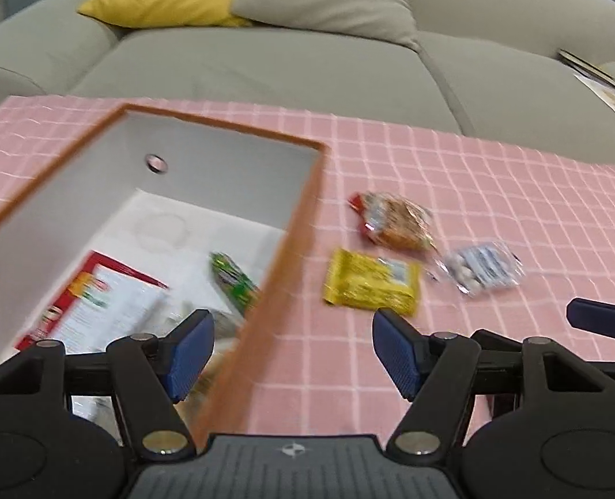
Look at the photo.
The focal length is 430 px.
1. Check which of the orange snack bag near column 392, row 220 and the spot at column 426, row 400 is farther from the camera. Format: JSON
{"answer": "orange snack bag near column 392, row 220"}
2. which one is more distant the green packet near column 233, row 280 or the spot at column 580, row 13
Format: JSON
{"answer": "spot at column 580, row 13"}
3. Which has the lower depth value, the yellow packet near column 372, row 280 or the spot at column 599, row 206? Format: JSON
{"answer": "yellow packet near column 372, row 280"}
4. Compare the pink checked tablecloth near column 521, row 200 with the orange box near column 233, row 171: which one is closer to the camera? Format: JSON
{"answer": "orange box"}
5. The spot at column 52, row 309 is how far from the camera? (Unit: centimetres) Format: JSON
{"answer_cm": 30.5}
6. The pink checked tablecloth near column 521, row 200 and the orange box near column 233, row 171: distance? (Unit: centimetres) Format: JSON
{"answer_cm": 38.2}
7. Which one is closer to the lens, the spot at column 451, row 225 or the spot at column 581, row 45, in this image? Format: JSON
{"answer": "spot at column 451, row 225"}
